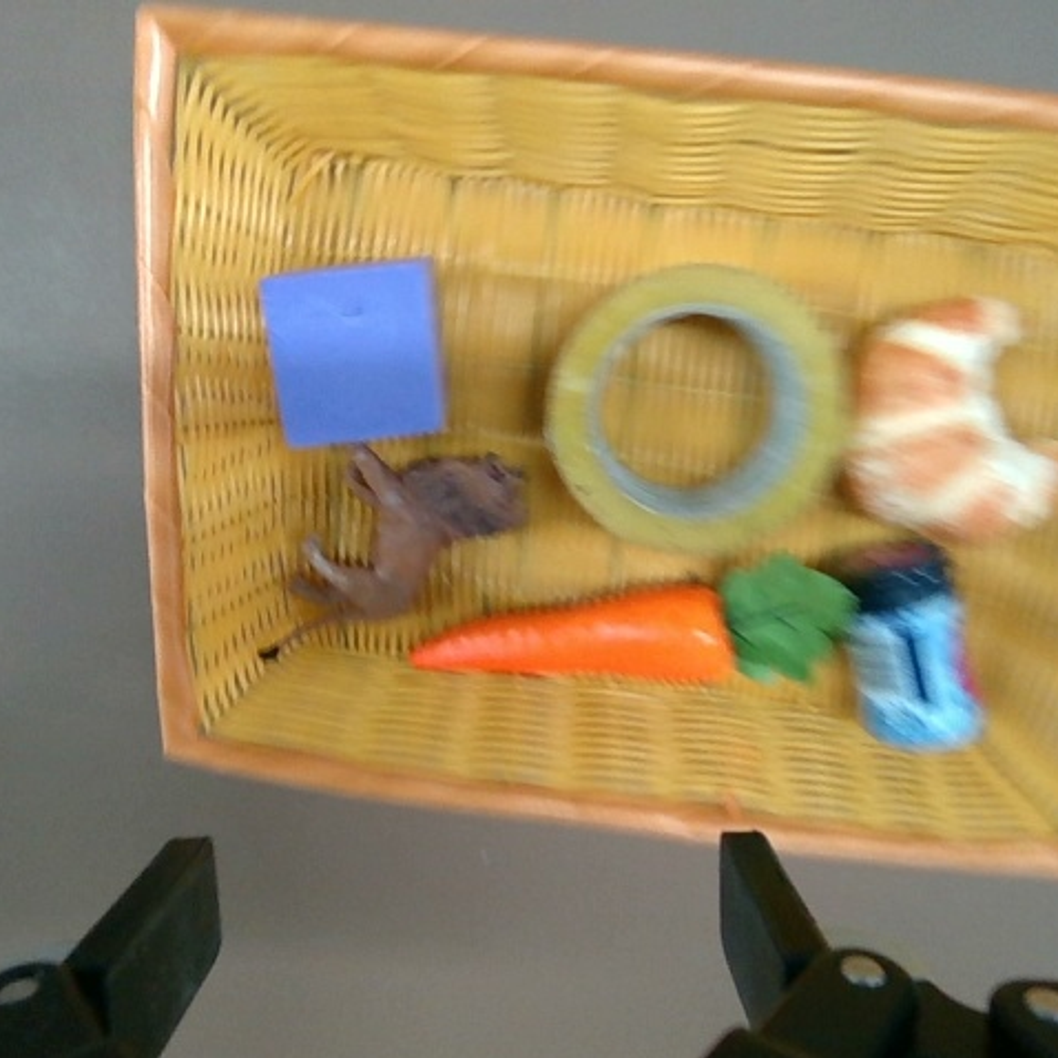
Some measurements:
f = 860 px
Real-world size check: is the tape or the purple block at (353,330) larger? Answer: the tape
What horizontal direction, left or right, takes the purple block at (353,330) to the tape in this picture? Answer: right
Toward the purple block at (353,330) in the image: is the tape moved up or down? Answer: up
